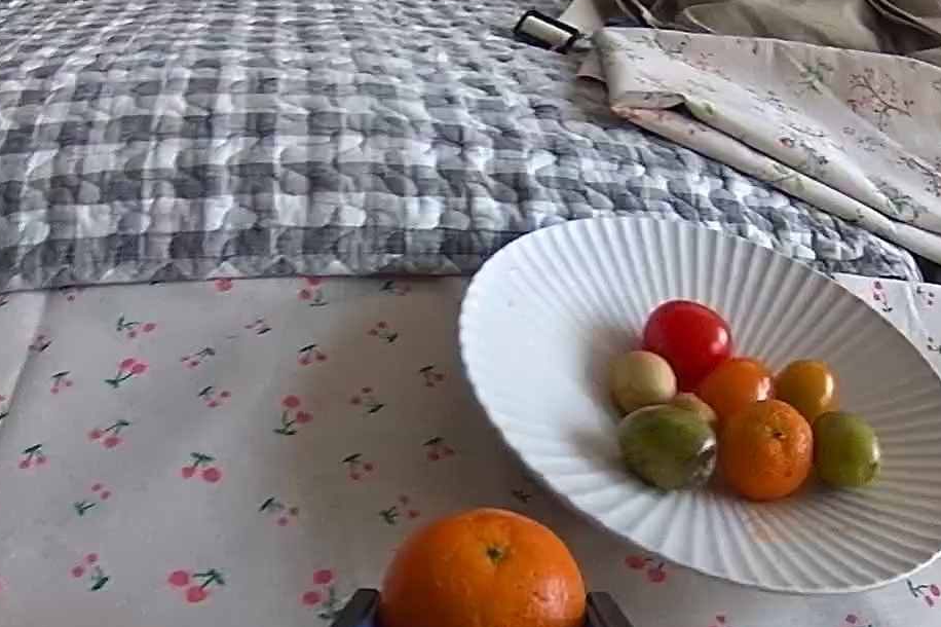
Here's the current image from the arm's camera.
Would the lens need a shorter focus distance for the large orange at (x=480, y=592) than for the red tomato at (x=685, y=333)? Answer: Yes.
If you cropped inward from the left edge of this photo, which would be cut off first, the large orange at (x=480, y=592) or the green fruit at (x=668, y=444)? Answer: The large orange.
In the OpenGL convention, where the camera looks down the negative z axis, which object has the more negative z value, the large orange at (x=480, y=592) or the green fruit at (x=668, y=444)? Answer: The green fruit.
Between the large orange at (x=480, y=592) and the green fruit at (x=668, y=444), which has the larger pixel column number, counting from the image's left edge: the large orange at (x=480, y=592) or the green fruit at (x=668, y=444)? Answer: The green fruit.
